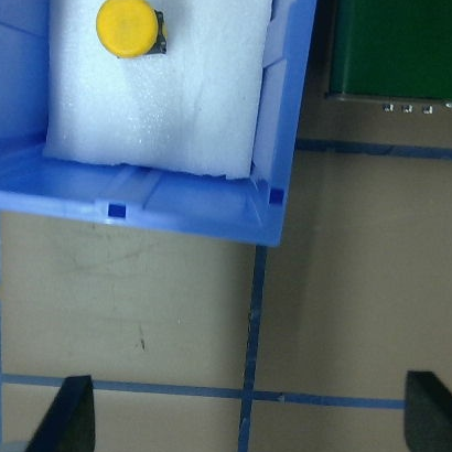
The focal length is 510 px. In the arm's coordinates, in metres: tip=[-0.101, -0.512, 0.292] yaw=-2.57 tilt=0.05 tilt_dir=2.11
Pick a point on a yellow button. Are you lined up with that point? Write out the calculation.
Yellow button: at (126, 24)
Spot straight below the gripper: (222, 212)
Offset right in the image ~ -0.060 m
Offset up in the image ~ 0.141 m
Image right, in the arm's axes = (cos(yaw), sin(yaw)) = (cos(-2.57), sin(-2.57)) = (-0.841, -0.541)
Image up, in the arm's axes = (-sin(yaw), cos(yaw)) = (0.541, -0.841)
Move = offset right * image right + offset up * image up = -0.060 * (-0.841, -0.541) + 0.141 * (0.541, -0.841) = (0.127, -0.086) m
Target = tip + move = (-0.101, -0.512) + (0.127, -0.086) = (0.026, -0.598) m
Distance to move = sqrt(0.127**2 + (-0.086)**2) = 0.153 m
Lined up (within 0.02 m)? 0.153 >= 0.02, so no
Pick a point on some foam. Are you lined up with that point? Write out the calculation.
Foam: at (176, 110)
Spot straight below the gripper: (222, 212)
Offset right in the image ~ -0.035 m
Offset up in the image ~ 0.089 m
Image right, in the arm's axes = (cos(yaw), sin(yaw)) = (cos(-2.57), sin(-2.57)) = (-0.841, -0.541)
Image up, in the arm's axes = (-sin(yaw), cos(yaw)) = (0.541, -0.841)
Move = offset right * image right + offset up * image up = -0.035 * (-0.841, -0.541) + 0.089 * (0.541, -0.841) = (0.078, -0.056) m
Target = tip + move = (-0.101, -0.512) + (0.078, -0.056) = (-0.023, -0.568) m
Distance to move = sqrt(0.078**2 + (-0.056)**2) = 0.096 m
Lined up (within 0.02 m)? 0.096 >= 0.02, so no
